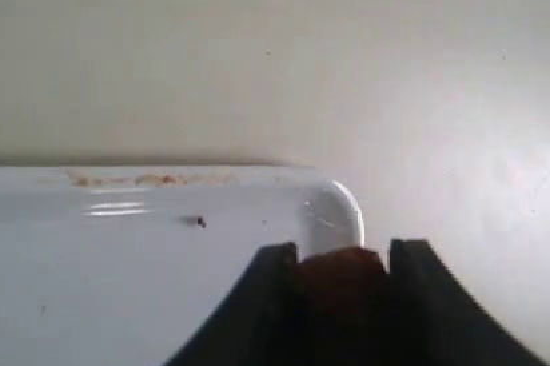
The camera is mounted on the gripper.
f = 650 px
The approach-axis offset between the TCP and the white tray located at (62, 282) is 2.4 in.
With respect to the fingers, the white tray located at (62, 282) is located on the left.
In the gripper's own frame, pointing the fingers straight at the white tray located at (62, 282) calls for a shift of 3.2 in left and 1.6 in down.
